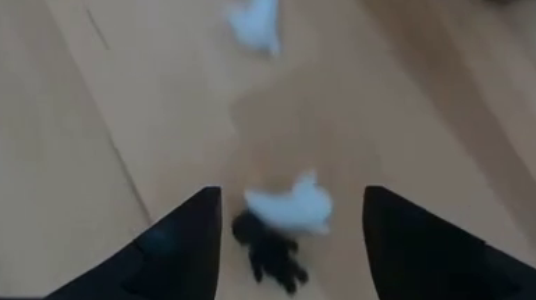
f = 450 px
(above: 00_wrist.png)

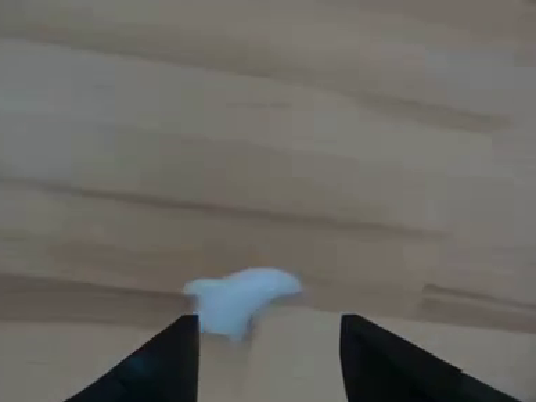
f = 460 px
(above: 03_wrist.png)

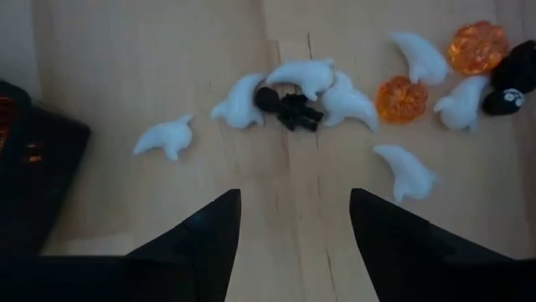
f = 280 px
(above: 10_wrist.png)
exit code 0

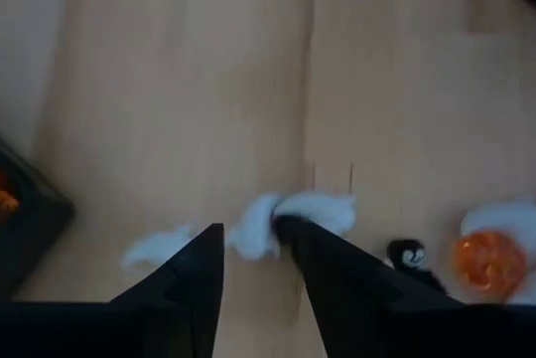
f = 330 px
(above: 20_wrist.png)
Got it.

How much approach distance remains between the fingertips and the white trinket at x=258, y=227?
~2.6 centimetres.
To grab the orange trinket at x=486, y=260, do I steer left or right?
Right.
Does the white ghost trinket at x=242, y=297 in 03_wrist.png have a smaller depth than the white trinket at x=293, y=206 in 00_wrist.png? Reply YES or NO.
YES.
